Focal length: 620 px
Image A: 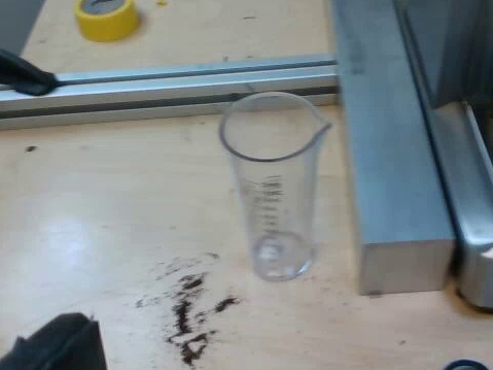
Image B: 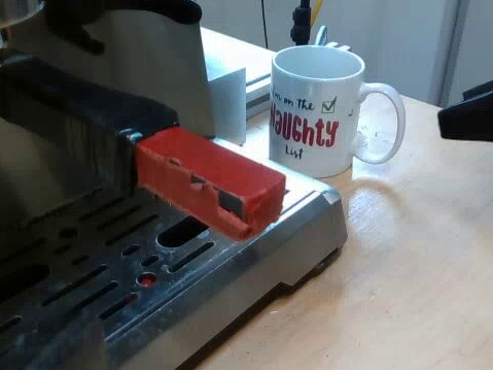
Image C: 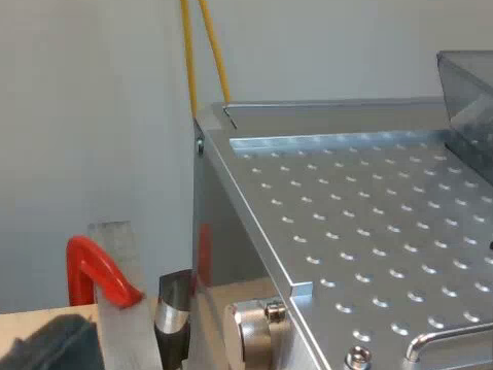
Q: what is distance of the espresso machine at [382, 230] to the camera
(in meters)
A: 0.321 m
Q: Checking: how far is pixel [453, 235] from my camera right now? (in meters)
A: 0.322 m
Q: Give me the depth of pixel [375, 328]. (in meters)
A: 0.254 m
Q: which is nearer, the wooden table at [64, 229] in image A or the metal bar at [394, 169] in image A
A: the metal bar
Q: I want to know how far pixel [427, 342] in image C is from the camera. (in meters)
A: 0.243 m
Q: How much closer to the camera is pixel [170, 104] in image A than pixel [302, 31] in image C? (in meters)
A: 0.244 m
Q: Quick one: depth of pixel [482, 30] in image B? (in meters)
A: 1.349 m
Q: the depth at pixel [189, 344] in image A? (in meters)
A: 0.369 m
